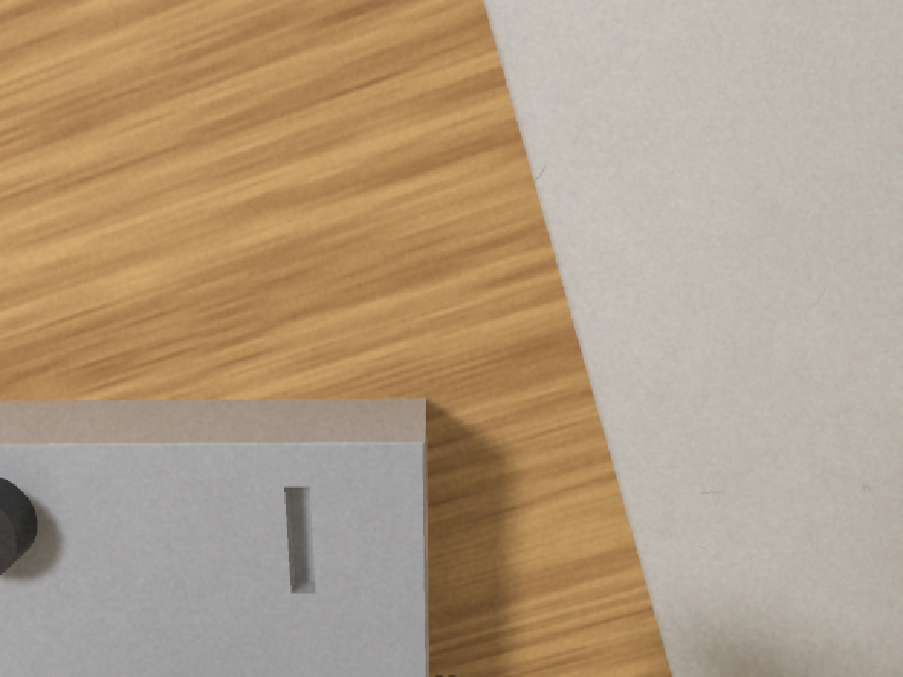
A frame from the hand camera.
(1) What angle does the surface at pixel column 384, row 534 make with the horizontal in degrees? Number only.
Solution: 0
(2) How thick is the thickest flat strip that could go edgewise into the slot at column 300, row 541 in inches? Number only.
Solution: 0.2
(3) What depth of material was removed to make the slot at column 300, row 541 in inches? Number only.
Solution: 0.2
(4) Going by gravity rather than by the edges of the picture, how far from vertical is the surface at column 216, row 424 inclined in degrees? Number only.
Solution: 0
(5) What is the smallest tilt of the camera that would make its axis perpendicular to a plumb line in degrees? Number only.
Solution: 78
